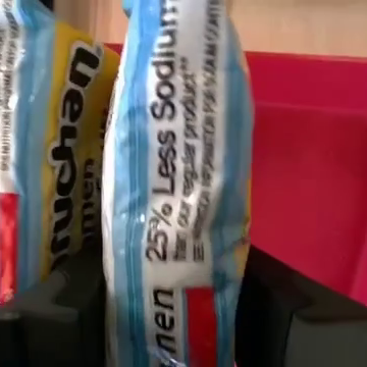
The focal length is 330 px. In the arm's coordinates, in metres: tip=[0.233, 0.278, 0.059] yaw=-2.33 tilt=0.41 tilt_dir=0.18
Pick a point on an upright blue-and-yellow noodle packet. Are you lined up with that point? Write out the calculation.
Upright blue-and-yellow noodle packet: at (178, 175)
Where the gripper would land: (169, 244)
Offset right in the image ≈ 0.013 m
Offset up in the image ≈ 0.027 m
Image right, in the arm's axes = (cos(yaw), sin(yaw)) = (cos(-2.33), sin(-2.33)) = (-0.688, -0.725)
Image up, in the arm's axes = (-sin(yaw), cos(yaw)) = (0.725, -0.688)
Move = offset right × image right + offset up × image up = 0.013 × (-0.688, -0.725) + 0.027 × (0.725, -0.688) = (0.011, -0.028) m
New position = tip + move = (0.233, 0.278) + (0.011, -0.028) = (0.244, 0.250) m
Length of the move = √(0.011² + (-0.028)²) = 0.030 m
Lined up (within 0.02 m)? 0.030 ≥ 0.02, so no
